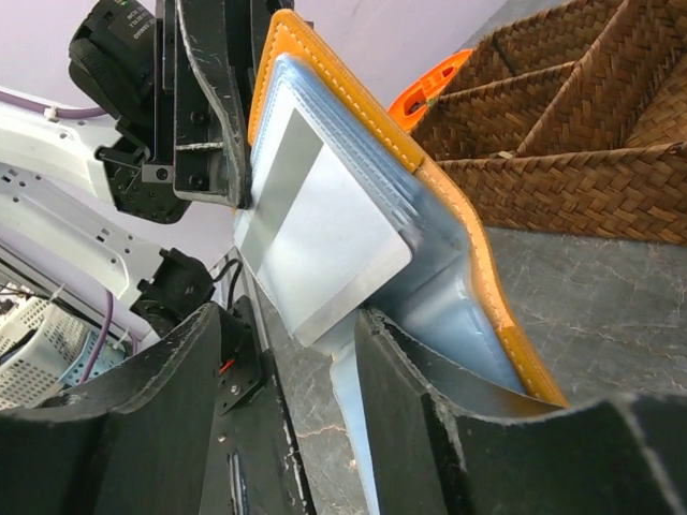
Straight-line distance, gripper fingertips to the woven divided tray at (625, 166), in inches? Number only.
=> 8.7
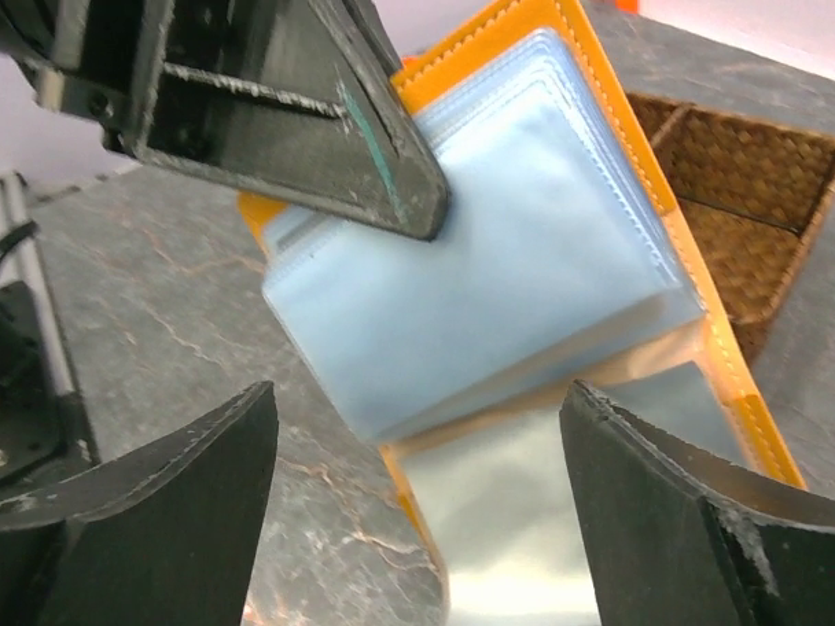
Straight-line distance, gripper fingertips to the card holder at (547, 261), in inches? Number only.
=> 1.8
